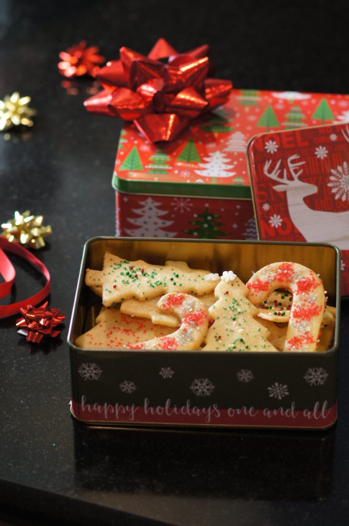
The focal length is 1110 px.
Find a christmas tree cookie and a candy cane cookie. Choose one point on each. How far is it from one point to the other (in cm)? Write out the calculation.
Christmas tree cookie: at (145, 279), depth ≈ 80.4 cm
Candy cane cookie: at (301, 301), depth ≈ 77.3 cm
Gap across the image ≈ 11.0 cm
Depth gap = 80.4 - 77.3 = 3.1 cm
Total distance = sqrt(gap across the image^2 + depth gap^2) = sqrt(11.0^2 + 3.1^2) = 11.4 cm
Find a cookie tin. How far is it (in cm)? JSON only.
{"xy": [202, 370], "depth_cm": 72.6}
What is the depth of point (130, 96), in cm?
96.0
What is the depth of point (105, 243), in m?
0.815
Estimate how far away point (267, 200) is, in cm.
87.4
